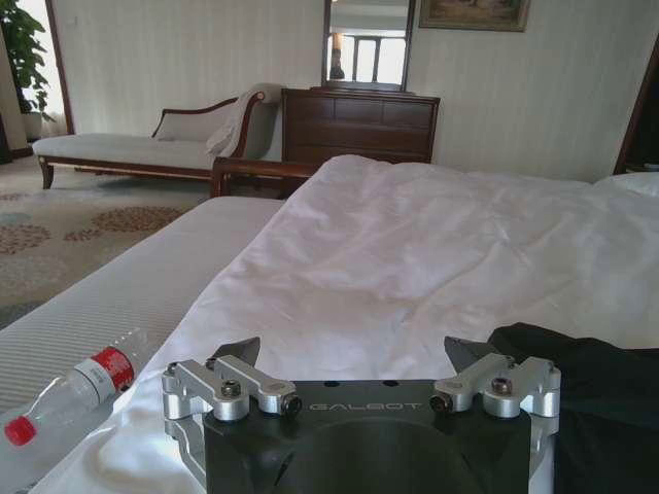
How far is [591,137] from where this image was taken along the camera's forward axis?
130.51 inches

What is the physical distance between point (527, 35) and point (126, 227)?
3.25 m

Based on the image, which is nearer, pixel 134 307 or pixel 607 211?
pixel 134 307

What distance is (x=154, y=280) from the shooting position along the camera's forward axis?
95.2 centimetres

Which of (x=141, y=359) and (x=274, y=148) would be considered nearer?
(x=141, y=359)

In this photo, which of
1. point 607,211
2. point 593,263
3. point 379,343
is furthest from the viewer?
point 607,211

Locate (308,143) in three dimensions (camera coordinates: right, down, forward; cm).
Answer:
(-17.7, -84.0, 312.5)

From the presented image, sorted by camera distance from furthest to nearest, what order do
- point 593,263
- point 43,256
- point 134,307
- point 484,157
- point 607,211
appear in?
point 484,157
point 43,256
point 607,211
point 134,307
point 593,263

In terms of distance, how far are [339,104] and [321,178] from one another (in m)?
2.00

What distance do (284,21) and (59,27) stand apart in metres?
2.00

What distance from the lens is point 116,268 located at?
1.00 meters

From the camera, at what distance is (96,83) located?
3.63 m

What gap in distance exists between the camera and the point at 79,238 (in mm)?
2341

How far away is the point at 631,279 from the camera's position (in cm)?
66.7

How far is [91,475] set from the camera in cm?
26.1

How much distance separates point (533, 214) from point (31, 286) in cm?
200.8

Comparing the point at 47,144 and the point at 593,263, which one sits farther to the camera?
the point at 47,144

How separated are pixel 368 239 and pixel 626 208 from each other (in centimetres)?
82.8

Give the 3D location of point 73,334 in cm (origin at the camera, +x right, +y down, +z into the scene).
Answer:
(-47.1, 15.1, 73.5)

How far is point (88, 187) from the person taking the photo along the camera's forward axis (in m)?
3.35

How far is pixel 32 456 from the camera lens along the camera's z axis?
1.592ft

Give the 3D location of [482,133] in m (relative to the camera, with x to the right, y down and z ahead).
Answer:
(1.271, -1.006, 3.406)

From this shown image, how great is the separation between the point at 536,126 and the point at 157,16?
129.71 inches
